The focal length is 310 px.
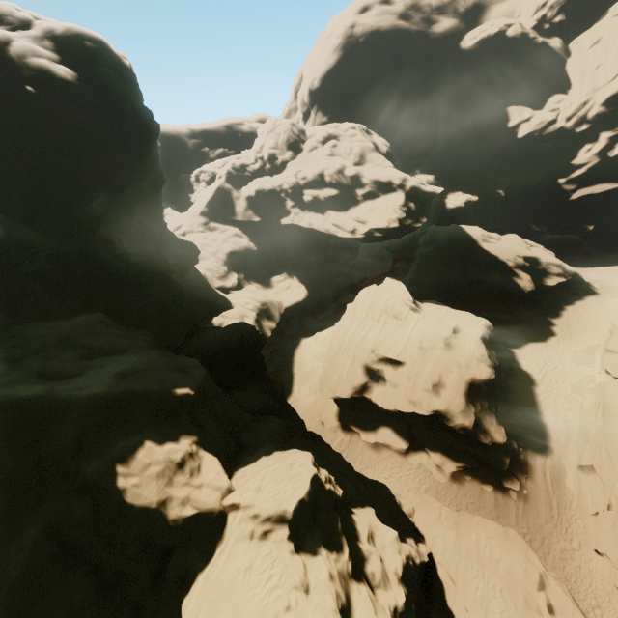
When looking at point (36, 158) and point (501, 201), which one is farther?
point (501, 201)

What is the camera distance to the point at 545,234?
6612 centimetres

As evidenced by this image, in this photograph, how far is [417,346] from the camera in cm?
2823

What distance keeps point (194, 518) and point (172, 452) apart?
2.74 meters

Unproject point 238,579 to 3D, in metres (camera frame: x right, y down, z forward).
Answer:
(-2.50, 9.55, 10.89)

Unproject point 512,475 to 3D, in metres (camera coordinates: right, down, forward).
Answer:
(15.15, 12.42, 23.03)

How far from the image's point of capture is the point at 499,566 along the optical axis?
1527 cm

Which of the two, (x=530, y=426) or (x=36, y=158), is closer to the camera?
(x=36, y=158)

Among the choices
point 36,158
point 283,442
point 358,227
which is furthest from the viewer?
point 358,227

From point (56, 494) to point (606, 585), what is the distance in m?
29.3

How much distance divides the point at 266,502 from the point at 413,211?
37595 millimetres

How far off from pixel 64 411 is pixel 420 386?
23.1m

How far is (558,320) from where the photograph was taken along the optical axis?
37.8 m

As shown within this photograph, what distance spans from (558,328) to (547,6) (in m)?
69.4

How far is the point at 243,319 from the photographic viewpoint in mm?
36375

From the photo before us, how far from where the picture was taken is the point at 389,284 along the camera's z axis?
119 feet

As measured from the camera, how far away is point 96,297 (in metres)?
21.8

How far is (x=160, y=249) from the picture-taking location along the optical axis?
2722cm

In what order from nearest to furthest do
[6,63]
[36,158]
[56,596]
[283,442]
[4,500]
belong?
1. [56,596]
2. [4,500]
3. [283,442]
4. [36,158]
5. [6,63]

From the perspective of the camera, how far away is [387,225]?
39.1 m

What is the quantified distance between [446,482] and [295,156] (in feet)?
164

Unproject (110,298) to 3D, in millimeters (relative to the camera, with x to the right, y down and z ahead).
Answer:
(-14299, -731, 22266)

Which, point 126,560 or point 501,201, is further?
point 501,201
